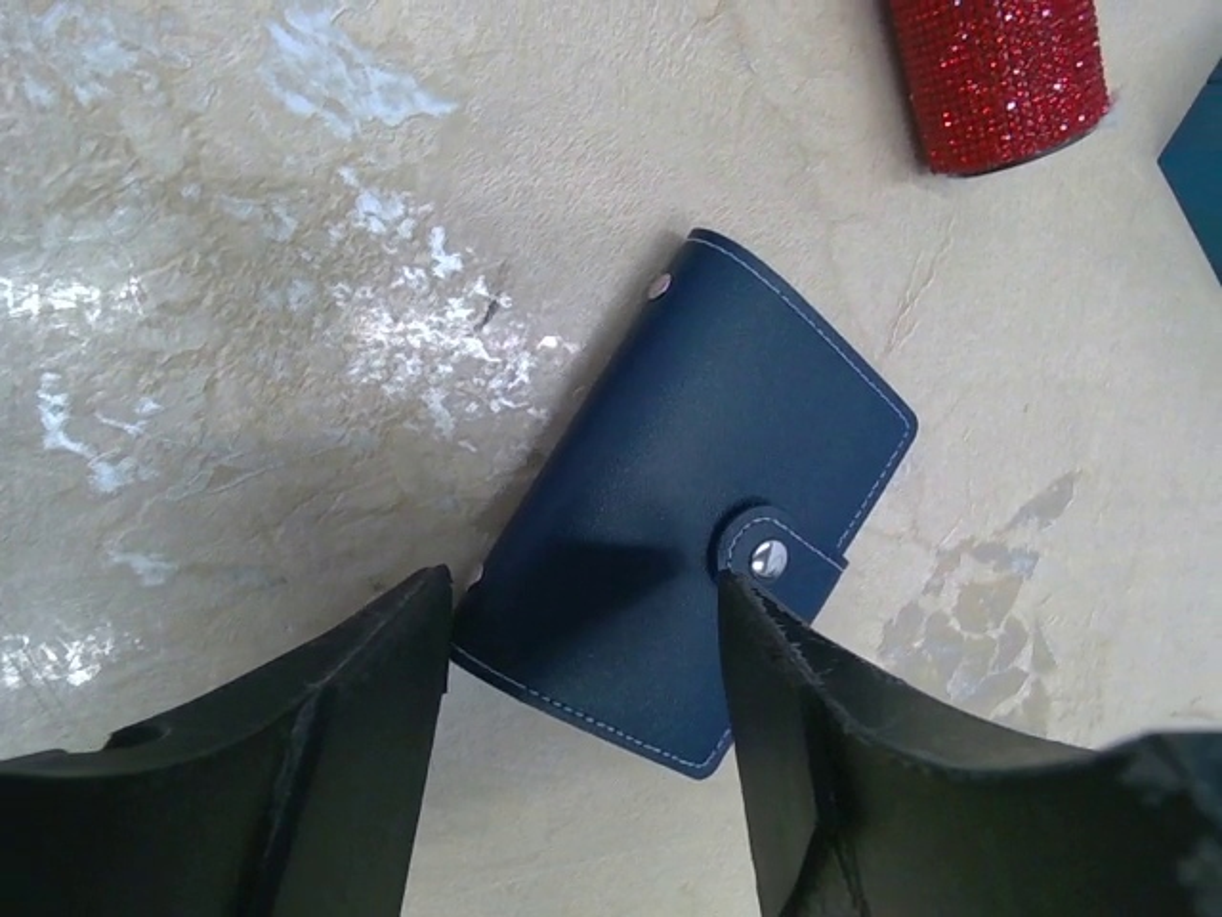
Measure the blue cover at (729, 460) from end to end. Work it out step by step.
True size: about 10.0 cm
Endpoints: (567, 721), (819, 318)
Size in the image = sqrt((819 - 567)^2 + (721 - 318)^2) = 475 px
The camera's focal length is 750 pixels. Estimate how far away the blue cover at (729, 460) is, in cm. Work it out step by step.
Depth = focal length * true size / size in the image = 750 * 10.0 / 475 = 15.8 cm
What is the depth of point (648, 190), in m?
0.163
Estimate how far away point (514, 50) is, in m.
0.145
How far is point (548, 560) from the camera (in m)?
0.146
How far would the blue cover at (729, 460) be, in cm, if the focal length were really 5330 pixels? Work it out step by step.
Depth = focal length * true size / size in the image = 5330 * 10.0 / 475 = 112.2 cm
